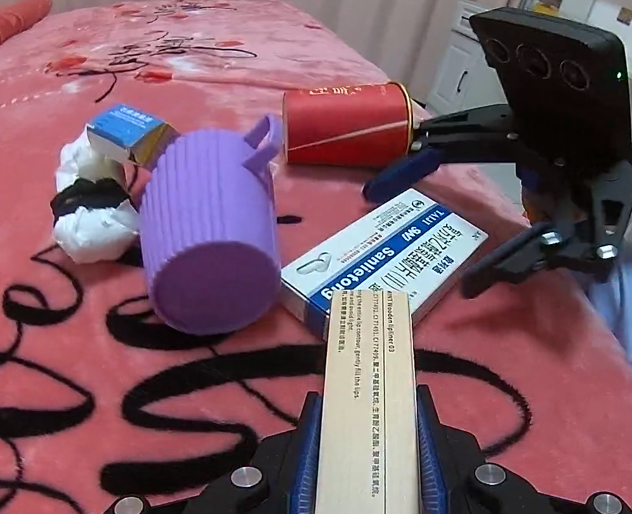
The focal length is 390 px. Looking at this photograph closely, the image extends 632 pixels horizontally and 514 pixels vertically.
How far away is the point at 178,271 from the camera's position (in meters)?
0.135

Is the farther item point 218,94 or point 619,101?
point 218,94

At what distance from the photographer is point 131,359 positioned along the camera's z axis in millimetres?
145

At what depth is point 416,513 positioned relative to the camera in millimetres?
77

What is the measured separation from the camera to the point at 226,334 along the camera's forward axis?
0.162 metres

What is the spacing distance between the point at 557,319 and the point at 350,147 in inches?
6.53

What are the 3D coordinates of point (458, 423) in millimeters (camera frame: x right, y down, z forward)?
(57, 66, 139)

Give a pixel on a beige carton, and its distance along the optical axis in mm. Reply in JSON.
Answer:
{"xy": [368, 434], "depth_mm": 94}

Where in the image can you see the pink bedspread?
[19,231]

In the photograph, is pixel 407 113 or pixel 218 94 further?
pixel 218 94

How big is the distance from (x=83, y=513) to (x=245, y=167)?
14.8 cm

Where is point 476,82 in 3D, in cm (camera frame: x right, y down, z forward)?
(71.4, -84.6, 159.9)

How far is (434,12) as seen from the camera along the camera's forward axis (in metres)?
1.682

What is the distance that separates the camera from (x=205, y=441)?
0.405 ft

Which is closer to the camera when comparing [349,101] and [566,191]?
[566,191]

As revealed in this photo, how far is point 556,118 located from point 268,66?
0.404 m

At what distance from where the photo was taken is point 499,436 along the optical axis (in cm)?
13.5

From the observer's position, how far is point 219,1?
1.064 meters

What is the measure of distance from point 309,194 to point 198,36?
0.579 metres

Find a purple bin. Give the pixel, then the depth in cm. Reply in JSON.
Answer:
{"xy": [209, 231], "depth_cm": 13.5}
